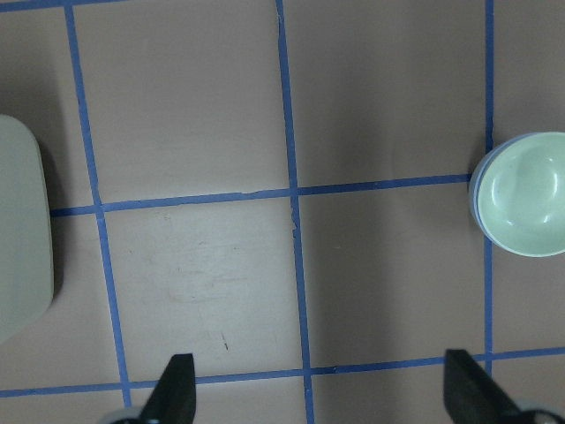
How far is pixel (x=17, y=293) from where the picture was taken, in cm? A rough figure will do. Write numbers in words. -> Forty-four centimetres
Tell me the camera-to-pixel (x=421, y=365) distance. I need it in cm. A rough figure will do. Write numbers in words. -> Fifty-four centimetres
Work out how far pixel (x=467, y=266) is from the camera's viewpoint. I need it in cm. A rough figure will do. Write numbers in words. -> Fifty-two centimetres
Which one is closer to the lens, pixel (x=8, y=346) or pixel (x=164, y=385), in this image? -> Pixel (x=164, y=385)
